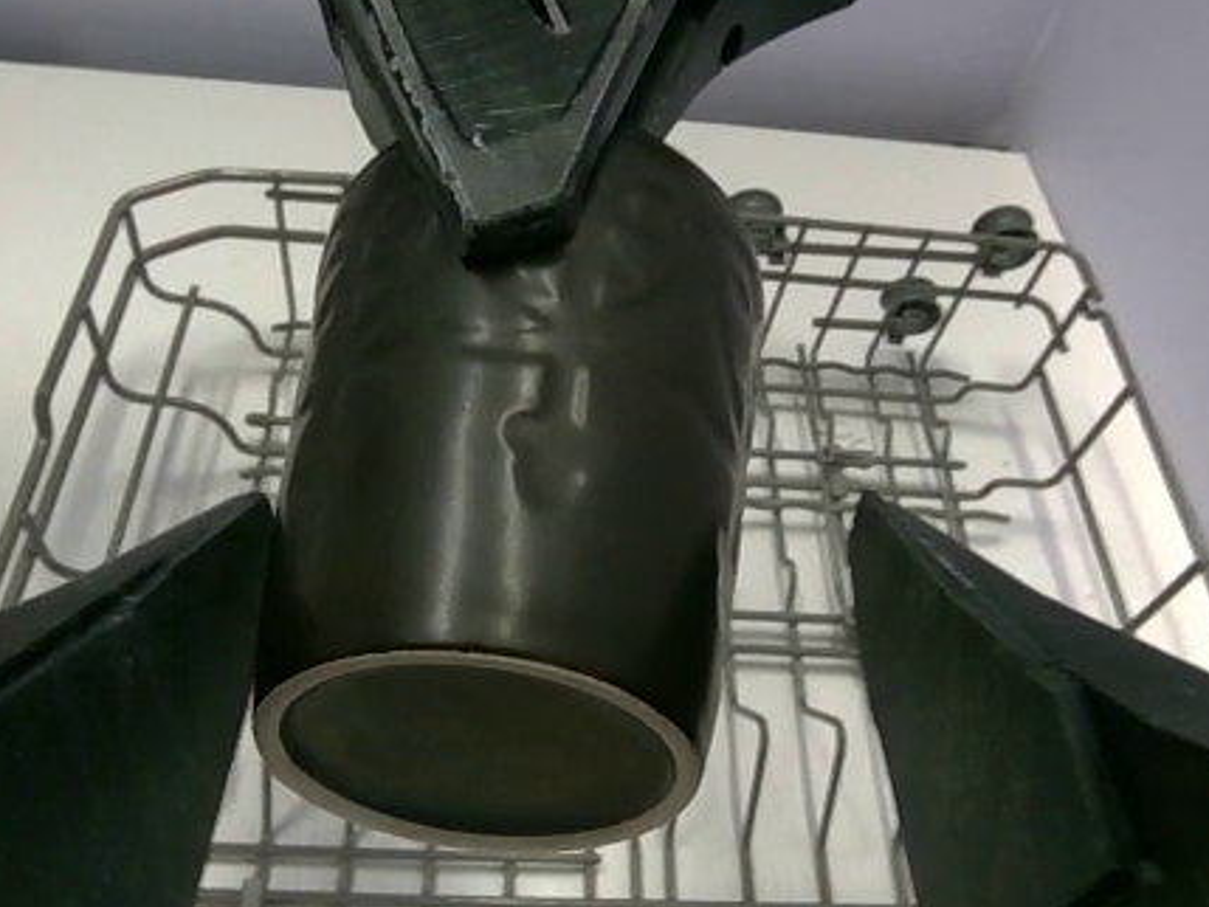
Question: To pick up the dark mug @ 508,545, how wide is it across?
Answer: 5.4 cm

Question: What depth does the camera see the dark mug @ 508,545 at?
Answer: 11.1 cm

